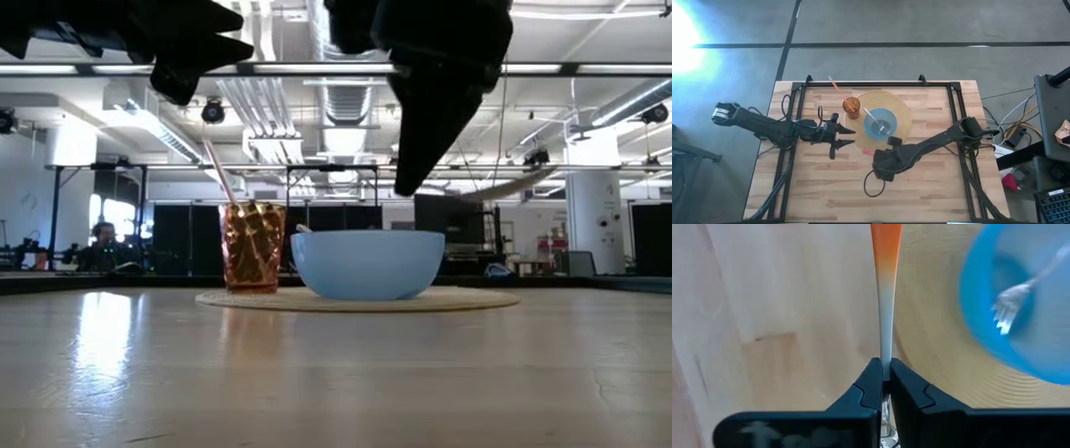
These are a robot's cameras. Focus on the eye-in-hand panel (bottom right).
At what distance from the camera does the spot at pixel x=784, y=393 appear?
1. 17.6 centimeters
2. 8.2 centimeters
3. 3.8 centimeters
1
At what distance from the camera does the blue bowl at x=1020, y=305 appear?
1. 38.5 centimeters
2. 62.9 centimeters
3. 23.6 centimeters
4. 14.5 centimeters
3
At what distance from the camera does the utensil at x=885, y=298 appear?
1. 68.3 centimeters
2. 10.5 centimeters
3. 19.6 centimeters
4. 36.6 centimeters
2
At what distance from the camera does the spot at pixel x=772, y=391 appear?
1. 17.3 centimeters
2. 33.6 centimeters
1
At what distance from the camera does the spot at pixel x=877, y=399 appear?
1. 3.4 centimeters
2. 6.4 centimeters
2
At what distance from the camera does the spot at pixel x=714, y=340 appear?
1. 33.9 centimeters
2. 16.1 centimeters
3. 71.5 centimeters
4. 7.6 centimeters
2
